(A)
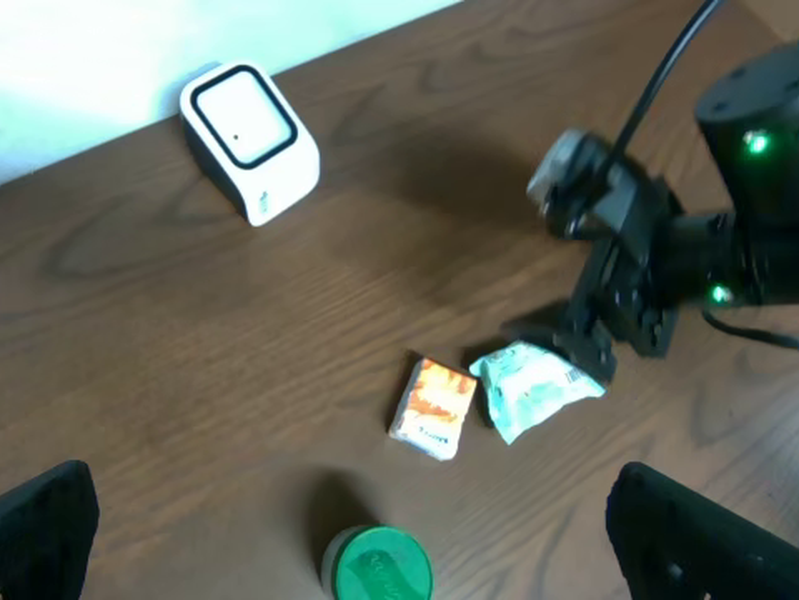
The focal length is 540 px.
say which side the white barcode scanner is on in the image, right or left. left
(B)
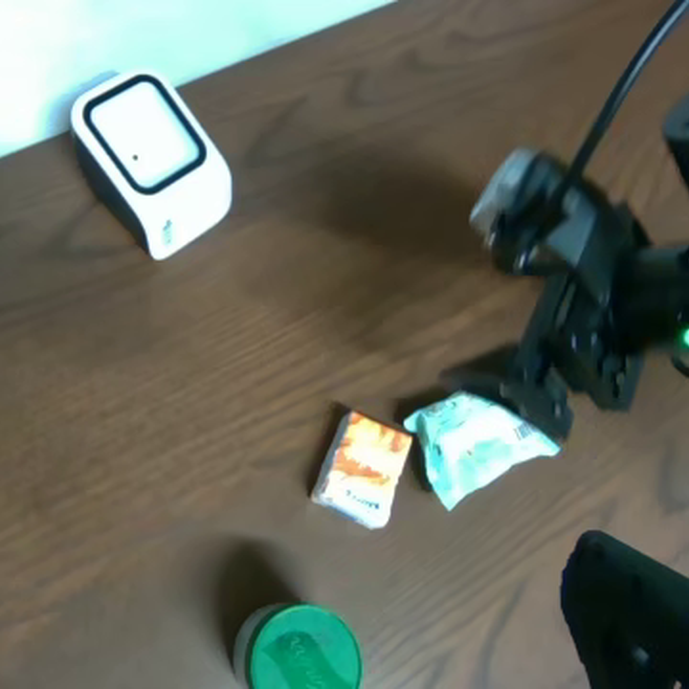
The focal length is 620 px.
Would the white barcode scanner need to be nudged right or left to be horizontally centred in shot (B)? right
